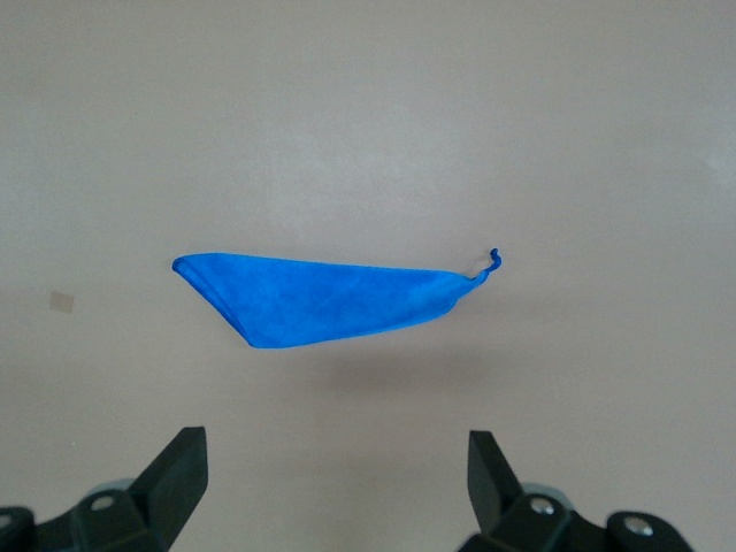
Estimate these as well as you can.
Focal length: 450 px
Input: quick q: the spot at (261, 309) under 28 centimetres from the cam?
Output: no
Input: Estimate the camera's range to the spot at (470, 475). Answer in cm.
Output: 14.3 centimetres
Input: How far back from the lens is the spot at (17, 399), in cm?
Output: 58.8 centimetres
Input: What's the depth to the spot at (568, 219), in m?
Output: 0.553 metres
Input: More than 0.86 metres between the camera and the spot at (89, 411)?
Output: no
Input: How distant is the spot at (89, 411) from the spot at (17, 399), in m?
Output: 0.095 metres
